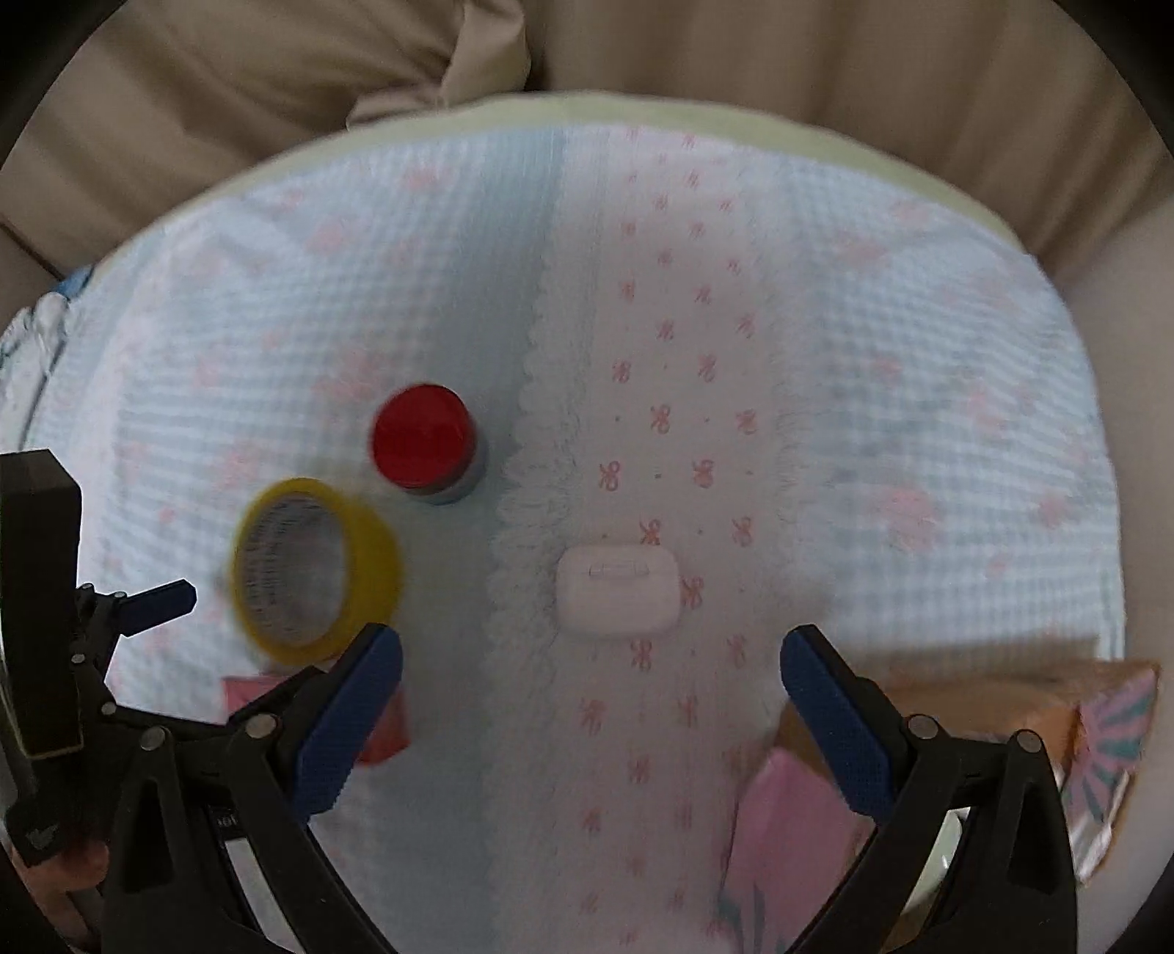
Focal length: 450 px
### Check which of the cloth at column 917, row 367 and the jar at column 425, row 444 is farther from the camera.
the cloth

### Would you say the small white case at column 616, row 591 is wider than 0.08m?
no

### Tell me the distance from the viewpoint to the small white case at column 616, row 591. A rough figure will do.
0.20m

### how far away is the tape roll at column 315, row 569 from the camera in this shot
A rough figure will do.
0.22m

